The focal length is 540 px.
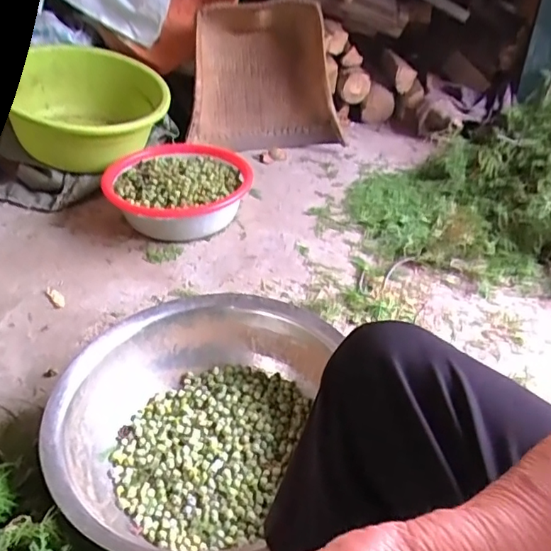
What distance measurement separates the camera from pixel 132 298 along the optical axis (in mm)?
1126

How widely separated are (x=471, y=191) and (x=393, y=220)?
23.5 cm

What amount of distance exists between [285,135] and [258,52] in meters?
0.245

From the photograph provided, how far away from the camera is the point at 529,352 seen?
1.019m

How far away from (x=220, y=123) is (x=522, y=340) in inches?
40.78

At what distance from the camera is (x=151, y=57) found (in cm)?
156.3

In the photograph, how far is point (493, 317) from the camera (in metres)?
1.092

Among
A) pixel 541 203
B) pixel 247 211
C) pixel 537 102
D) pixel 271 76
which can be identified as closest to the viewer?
pixel 541 203

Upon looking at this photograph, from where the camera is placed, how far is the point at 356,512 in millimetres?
465

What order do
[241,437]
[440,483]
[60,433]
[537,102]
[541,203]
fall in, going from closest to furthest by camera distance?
1. [440,483]
2. [60,433]
3. [241,437]
4. [541,203]
5. [537,102]

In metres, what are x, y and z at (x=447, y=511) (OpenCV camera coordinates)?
(0.091, 0.125, 0.281)

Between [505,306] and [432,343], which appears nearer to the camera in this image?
[432,343]

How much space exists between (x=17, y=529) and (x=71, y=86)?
4.129ft

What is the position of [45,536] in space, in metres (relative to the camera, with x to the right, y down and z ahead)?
(-0.261, 0.296, 0.607)

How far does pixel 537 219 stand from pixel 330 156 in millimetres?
632

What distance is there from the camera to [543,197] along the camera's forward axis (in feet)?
4.076

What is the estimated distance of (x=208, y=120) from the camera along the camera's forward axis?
1.588 m

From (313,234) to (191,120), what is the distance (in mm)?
538

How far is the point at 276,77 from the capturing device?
1554mm

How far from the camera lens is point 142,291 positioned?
1.143 m

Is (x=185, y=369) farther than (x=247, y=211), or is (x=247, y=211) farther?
(x=247, y=211)

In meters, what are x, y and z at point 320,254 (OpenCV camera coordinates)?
(0.105, -0.050, 1.254)

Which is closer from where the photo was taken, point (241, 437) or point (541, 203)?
point (241, 437)
